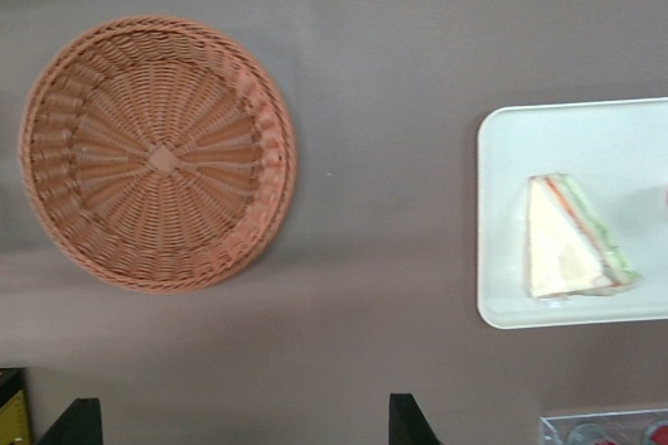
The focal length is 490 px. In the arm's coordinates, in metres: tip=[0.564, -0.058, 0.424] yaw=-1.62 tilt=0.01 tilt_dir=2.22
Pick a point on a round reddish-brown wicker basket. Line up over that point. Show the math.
Round reddish-brown wicker basket: pixel (158, 160)
Going straight down, the gripper lands at: (267, 213)
Error right in the image ≈ -0.126 m
Error up in the image ≈ 0.057 m
Image right, in the arm's axes = (cos(yaw), sin(yaw)) = (cos(-1.62), sin(-1.62)) = (-0.049, -0.999)
Image up, in the arm's axes = (-sin(yaw), cos(yaw)) = (0.999, -0.049)
Move = error right * image right + error up * image up = -0.126 * (-0.049, -0.999) + 0.057 * (0.999, -0.049) = (0.063, 0.123) m
Goal = tip + move = (0.564, -0.058) + (0.063, 0.123) = (0.627, 0.065) m
Length of the move = sqrt(0.063^2 + 0.123^2) = 0.138 m
Lined up already (within 0.02 m)? 0.138 >= 0.02, so no
